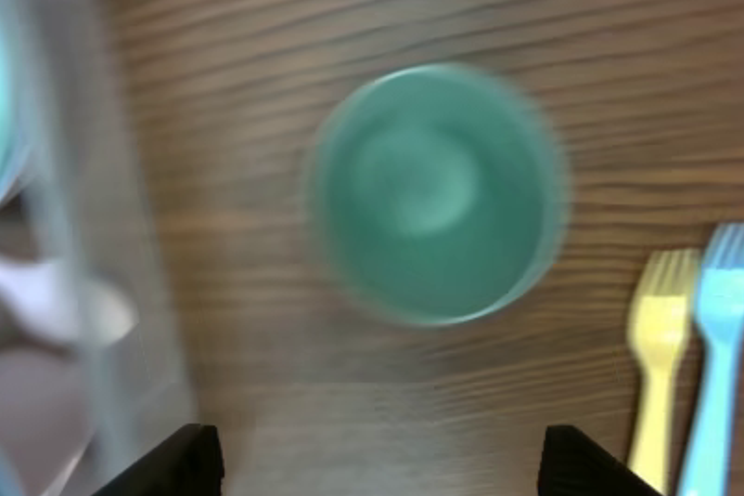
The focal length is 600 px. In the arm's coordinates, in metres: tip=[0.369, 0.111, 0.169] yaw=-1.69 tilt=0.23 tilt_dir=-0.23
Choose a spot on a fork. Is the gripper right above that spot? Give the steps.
Fork: pixel (728, 288)
Spot straight below the gripper: (362, 291)
Error right in the image: about 0.163 m
Error up in the image: about -0.019 m
Image right, in the arm's axes = (cos(yaw), sin(yaw)) = (cos(-1.69), sin(-1.69)) = (-0.119, -0.993)
Image up, in the arm's axes = (-sin(yaw), cos(yaw)) = (0.993, -0.119)
Move = error right * image right + error up * image up = 0.163 * (-0.119, -0.993) + (-0.019) * (0.993, -0.119) = (-0.038, -0.160) m
New position = tip + move = (0.369, 0.111) + (-0.038, -0.160) = (0.331, -0.049) m
Length of the move = sqrt((-0.038)^2 + (-0.160)^2) = 0.164 m
Lined up (within 0.02 m)? 0.164 >= 0.02, so no
